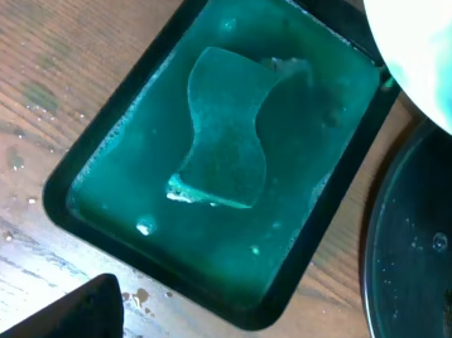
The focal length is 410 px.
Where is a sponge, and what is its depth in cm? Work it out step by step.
Location: (225, 126)
Opposite edges: (212, 203), (241, 56)
Apparent span = √((241 - 212)² + (203 - 56)²) = 150 px
Real span ≈ 12.6 cm
Depth = focal length · real span / apparent span = 410 · 12.6 / 150 = 34.4 cm
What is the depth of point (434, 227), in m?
0.377
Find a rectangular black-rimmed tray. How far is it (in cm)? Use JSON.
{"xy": [105, 153], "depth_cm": 31.0}
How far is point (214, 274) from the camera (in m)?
0.323
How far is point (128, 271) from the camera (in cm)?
30.6
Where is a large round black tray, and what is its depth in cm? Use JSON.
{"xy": [432, 291], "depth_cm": 36.8}
